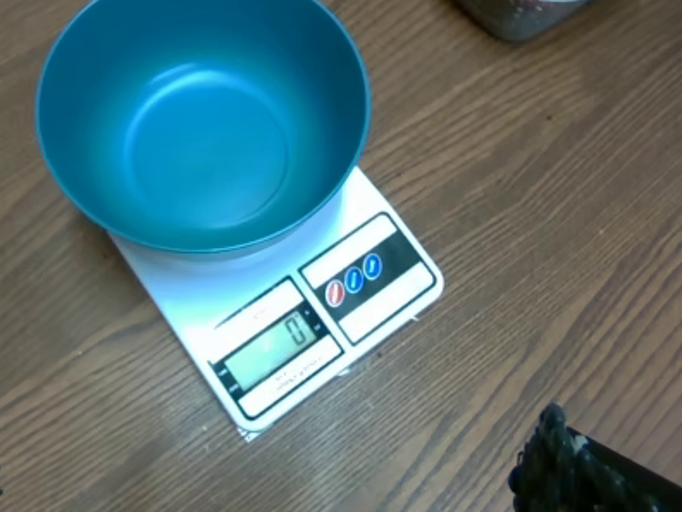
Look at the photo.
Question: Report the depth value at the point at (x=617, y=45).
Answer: 45.3 cm

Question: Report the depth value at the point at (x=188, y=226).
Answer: 32.3 cm

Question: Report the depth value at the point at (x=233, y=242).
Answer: 31.4 cm

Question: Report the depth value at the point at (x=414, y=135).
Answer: 40.2 cm

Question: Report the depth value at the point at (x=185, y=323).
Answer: 31.4 cm

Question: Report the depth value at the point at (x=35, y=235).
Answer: 33.7 cm

